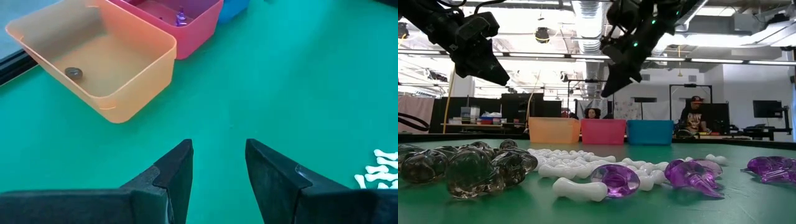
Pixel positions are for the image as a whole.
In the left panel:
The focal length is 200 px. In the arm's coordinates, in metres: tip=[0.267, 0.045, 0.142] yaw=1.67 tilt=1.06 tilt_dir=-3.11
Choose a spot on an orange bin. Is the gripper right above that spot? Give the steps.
Orange bin: pixel (99, 62)
Spot straight below the gripper: (194, 215)
Gap right in the image ≈ -0.158 m
Gap up in the image ≈ 0.212 m
Image right, in the arm's axes = (cos(yaw), sin(yaw)) = (cos(1.67), sin(1.67)) = (-0.099, 0.995)
Image up, in the arm's axes = (-sin(yaw), cos(yaw)) = (-0.995, -0.099)
Move = gap right · image right + gap up · image up = -0.158 · (-0.099, 0.995) + 0.212 · (-0.995, -0.099) = (-0.195, -0.178) m
Goal = tip + move = (0.267, 0.045) + (-0.195, -0.178) = (0.072, -0.133) m
Length of the move = √((-0.195)² + (-0.178)²) = 0.264 m
Lined up (within 0.02 m)? 0.264 ≥ 0.02, so no
